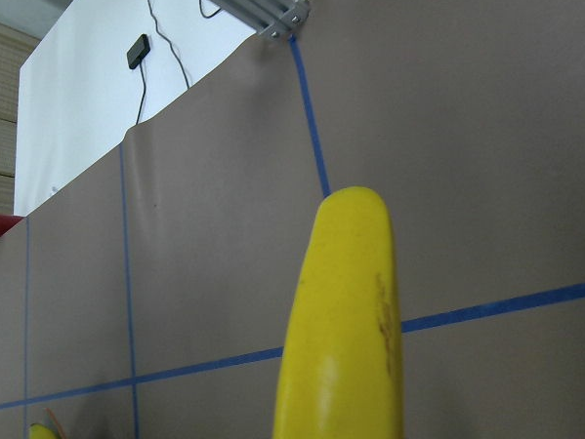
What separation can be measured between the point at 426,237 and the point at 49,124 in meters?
1.365

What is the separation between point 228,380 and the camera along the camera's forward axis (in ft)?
1.809

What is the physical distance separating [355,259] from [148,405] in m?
0.616

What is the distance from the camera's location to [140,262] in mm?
727

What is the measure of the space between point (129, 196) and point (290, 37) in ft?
1.324

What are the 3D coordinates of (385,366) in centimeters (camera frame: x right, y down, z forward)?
(2.5, 4.0, 12.2)

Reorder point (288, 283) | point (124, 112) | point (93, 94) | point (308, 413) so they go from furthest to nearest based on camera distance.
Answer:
point (93, 94), point (124, 112), point (288, 283), point (308, 413)

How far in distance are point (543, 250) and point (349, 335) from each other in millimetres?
277

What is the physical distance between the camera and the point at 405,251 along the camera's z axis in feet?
1.364

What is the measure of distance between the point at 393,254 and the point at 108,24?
4.224ft

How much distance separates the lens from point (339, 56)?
1.644 feet

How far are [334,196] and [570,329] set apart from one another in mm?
246

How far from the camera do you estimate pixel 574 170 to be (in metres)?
0.333

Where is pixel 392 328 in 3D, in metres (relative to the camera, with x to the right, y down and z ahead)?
(0.029, 0.032, 0.131)

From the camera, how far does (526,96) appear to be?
0.363m

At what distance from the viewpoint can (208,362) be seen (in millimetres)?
580

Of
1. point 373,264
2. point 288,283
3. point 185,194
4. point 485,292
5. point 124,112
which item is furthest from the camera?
point 124,112

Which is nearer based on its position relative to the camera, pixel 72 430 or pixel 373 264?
pixel 373 264

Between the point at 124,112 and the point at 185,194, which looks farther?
the point at 124,112

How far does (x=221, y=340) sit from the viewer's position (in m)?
0.570

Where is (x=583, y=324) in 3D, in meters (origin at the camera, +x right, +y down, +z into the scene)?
(0.205, 0.074, 0.316)

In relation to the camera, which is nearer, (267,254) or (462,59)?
(462,59)

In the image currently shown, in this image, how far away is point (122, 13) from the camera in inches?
45.55
